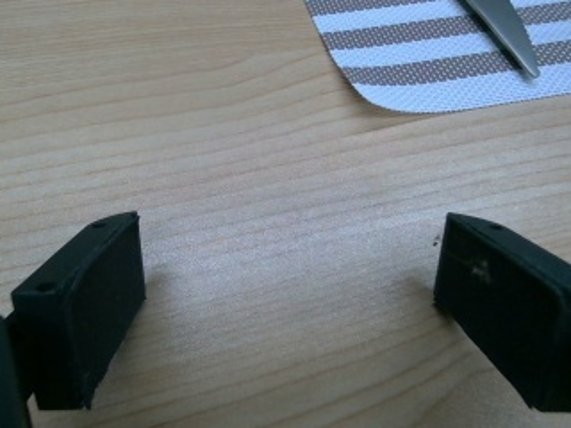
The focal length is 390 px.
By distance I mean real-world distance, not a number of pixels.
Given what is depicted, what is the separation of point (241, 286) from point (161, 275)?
0.072 ft

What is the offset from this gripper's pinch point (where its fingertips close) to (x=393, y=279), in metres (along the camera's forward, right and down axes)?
(-0.004, 0.029, 0.011)

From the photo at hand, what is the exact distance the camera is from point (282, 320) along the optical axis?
0.10m

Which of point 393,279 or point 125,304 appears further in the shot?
point 393,279

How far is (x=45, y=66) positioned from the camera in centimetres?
13.4

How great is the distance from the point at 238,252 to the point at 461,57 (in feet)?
0.38

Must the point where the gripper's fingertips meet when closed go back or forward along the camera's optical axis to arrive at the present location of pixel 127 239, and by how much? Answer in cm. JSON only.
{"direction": "back", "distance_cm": 3.5}

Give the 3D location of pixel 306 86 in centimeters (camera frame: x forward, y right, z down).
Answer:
(14.0, 0.7, -4.6)

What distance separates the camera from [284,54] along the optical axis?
147 mm

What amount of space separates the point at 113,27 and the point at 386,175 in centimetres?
12.0

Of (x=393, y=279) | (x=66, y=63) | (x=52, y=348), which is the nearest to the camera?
(x=52, y=348)

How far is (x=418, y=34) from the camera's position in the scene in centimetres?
15.7

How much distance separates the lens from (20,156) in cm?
11.5

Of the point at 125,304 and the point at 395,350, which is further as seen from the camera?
the point at 395,350

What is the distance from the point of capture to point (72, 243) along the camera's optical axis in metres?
0.07

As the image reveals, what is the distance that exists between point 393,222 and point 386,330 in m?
0.03

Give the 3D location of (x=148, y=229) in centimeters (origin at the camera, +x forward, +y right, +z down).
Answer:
(10.9, -3.9, 0.4)

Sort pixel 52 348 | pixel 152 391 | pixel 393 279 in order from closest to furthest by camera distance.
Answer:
pixel 52 348 → pixel 152 391 → pixel 393 279

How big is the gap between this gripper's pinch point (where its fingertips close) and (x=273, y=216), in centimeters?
0.7

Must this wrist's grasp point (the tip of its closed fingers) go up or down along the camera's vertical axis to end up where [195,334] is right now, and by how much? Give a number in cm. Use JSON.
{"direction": "down", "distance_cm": 2.4}

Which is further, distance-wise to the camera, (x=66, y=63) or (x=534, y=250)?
(x=66, y=63)

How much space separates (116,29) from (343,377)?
0.15 meters

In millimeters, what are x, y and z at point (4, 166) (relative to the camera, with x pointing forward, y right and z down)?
(113, -88, -15)

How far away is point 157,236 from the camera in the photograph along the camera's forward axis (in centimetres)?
10.8

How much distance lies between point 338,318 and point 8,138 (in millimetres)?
118

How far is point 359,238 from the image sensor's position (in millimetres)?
114

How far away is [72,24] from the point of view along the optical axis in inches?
5.77
